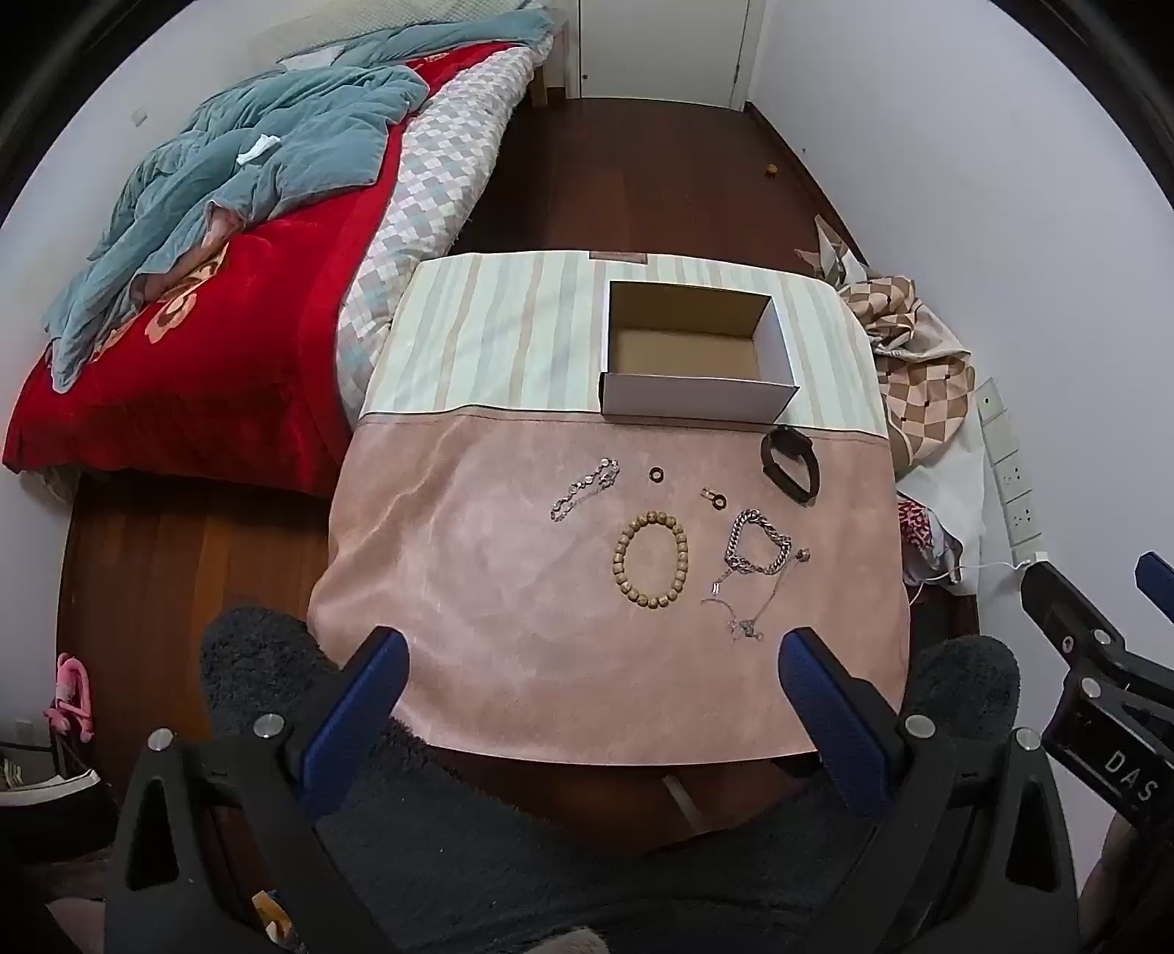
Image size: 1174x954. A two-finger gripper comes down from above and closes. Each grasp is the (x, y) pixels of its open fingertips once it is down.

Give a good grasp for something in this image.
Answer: [[752, 471], [830, 470]]

